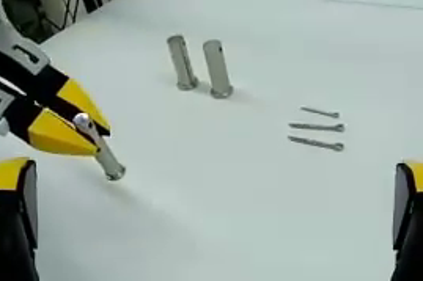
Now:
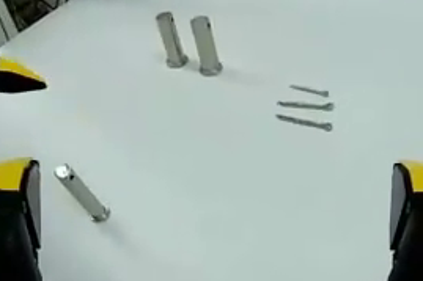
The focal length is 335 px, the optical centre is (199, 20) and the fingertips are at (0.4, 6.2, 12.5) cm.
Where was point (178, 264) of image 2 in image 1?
[186, 280]
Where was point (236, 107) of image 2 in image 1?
[247, 129]
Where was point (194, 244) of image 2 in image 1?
[202, 260]
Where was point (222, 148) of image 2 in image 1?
[234, 169]
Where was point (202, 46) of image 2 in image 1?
[213, 69]
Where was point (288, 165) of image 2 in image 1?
[300, 185]
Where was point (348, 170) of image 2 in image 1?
[358, 188]
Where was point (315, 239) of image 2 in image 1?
[325, 255]
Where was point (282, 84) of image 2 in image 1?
[293, 106]
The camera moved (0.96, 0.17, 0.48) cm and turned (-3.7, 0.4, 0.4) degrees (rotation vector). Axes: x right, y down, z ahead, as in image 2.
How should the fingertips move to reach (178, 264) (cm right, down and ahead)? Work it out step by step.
Match in image 1: (186, 280)
Lens distortion: too large to triangulate
Depth ≈ 18.3 cm
Right of the camera ≈ -1.4 cm
Down from the camera ≈ 16.7 cm
From the fingertips = (right, down, depth) - fingertips = (-1.4, 16.7, 18.3) - (0.4, 6.2, 12.5) = (-1.8, 10.5, 5.8) cm
Between the fingers? no
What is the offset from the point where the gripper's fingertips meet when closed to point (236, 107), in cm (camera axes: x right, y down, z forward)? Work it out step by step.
Match in image 1: (247, 129)
Lens distortion: small
Corrected for the turn = (247, 129) rotated by (3.7, -0.4, -0.4) degrees = (244, 105)
Parallax in x = 244 - 236 = 8 px, too small to triangulate
Depth ≈ 31.1 cm
Right of the camera ≈ 3.6 cm
Down from the camera ≈ 8.4 cm
From the fingertips = (right, down, depth) - fingertips = (3.6, 8.4, 31.1) - (0.4, 6.2, 12.5) = (3.2, 2.2, 18.6) cm
Between the fingers? no
